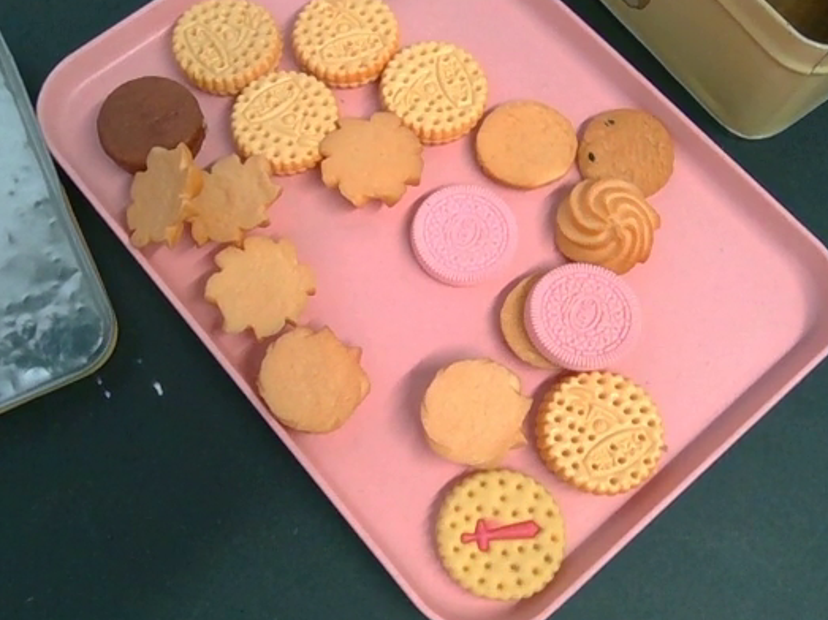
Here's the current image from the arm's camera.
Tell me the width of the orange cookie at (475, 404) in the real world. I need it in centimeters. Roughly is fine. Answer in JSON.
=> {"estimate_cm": 4}
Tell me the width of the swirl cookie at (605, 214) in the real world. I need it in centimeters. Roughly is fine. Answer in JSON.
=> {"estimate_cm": 4}
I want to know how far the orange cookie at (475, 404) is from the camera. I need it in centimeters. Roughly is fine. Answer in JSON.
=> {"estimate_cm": 26}
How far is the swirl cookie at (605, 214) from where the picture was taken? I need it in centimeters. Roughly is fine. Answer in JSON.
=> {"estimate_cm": 28}
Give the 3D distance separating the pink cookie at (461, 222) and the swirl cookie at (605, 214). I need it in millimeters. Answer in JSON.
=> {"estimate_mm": 58}
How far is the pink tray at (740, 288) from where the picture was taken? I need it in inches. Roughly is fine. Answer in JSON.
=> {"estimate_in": 11}
